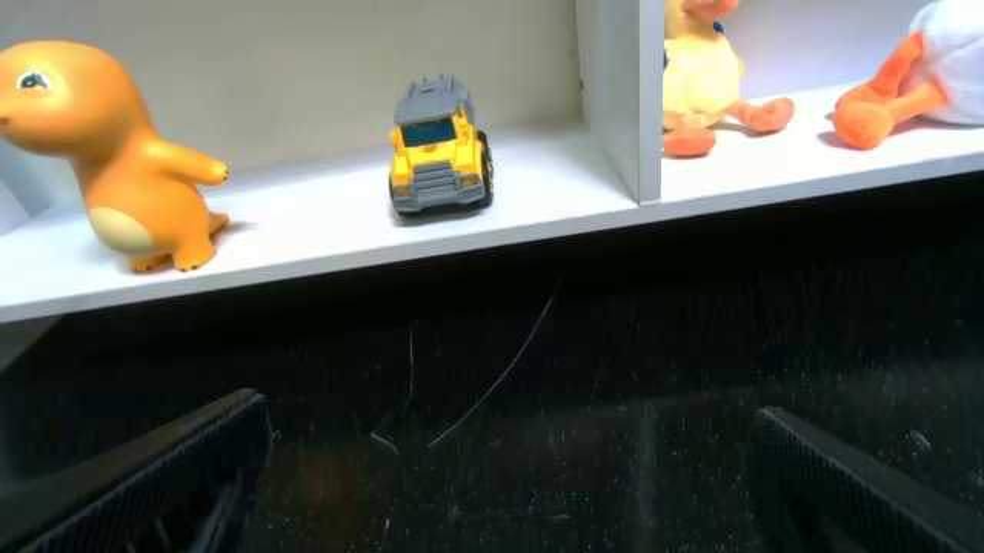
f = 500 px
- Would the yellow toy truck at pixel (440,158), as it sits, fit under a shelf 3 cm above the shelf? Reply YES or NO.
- NO
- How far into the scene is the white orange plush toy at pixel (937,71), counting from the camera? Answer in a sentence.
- That's 28.3 cm.
